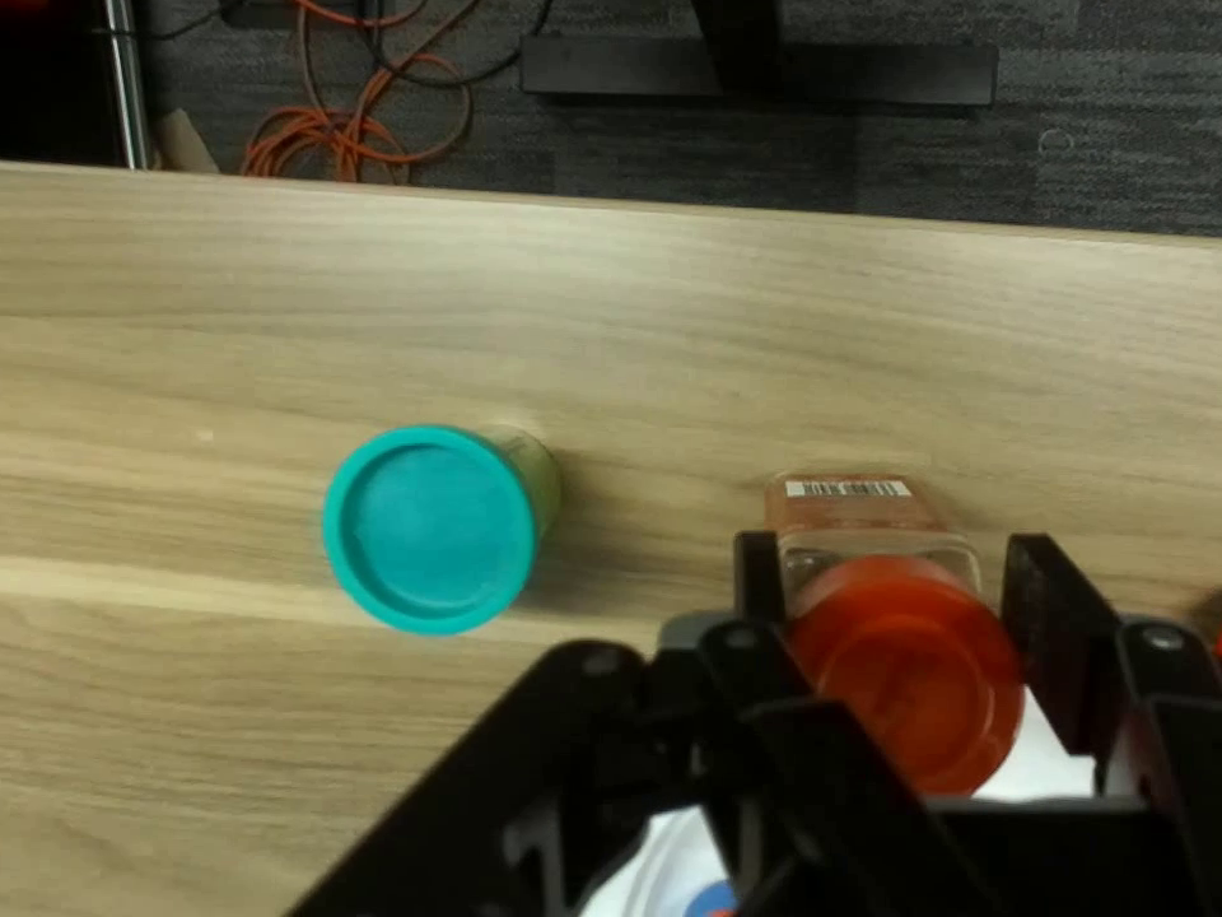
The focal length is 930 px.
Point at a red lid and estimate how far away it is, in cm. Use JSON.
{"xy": [901, 645], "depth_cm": 15.4}
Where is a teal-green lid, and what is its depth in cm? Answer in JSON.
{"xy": [425, 517], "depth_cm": 22.5}
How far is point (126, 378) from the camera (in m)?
0.277
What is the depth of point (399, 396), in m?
0.271
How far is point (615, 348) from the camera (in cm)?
26.4
